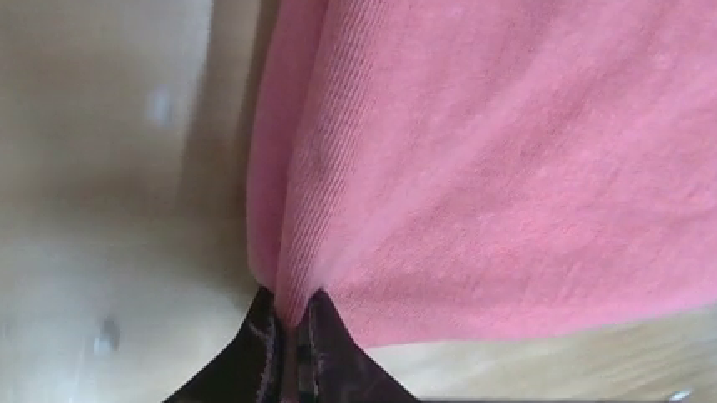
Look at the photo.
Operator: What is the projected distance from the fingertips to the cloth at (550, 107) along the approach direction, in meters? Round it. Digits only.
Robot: 0.04
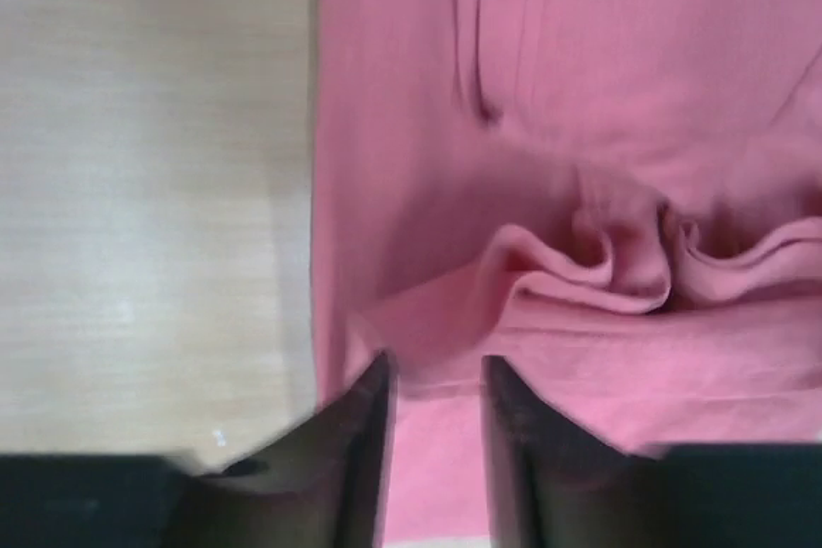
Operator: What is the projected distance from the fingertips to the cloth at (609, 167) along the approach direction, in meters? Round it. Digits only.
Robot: 0.08
